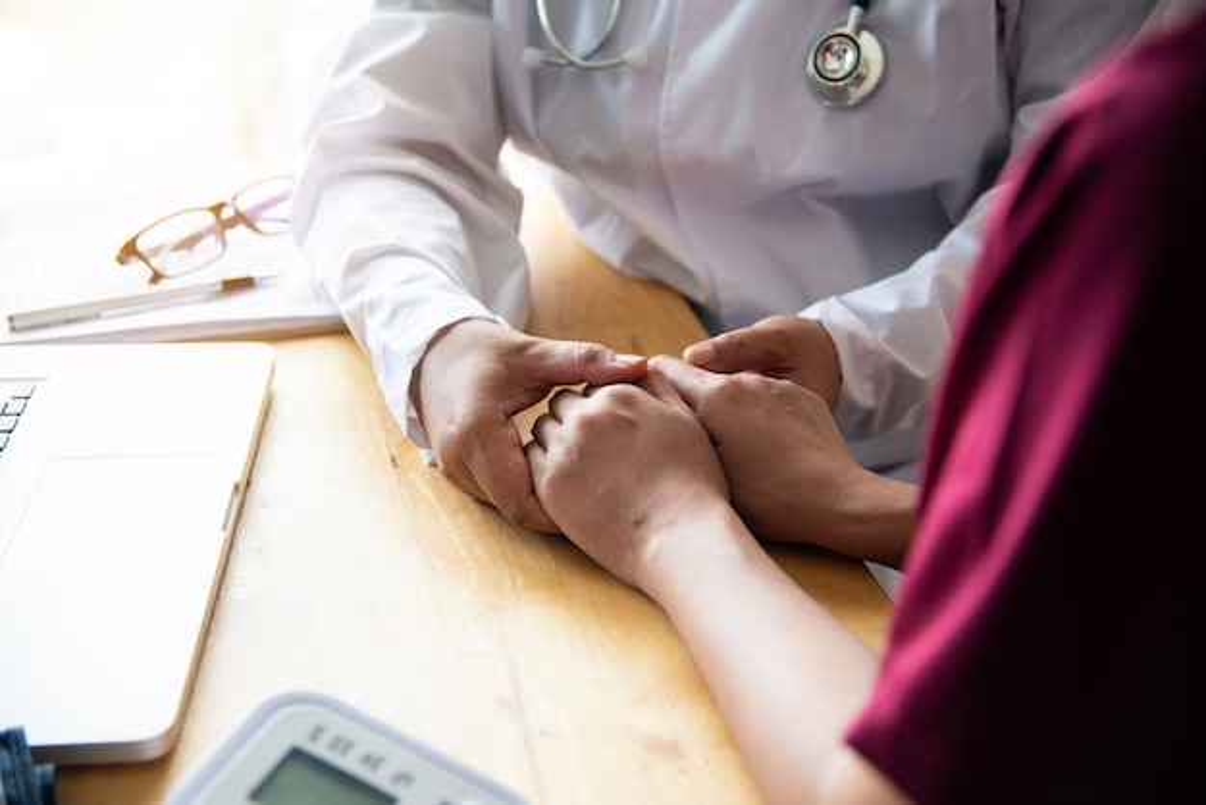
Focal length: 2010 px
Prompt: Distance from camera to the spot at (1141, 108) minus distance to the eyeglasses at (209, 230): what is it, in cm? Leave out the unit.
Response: -70.6

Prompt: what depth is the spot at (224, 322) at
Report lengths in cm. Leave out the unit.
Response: 125.4

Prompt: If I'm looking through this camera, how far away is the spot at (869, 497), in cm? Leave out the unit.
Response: 104.0

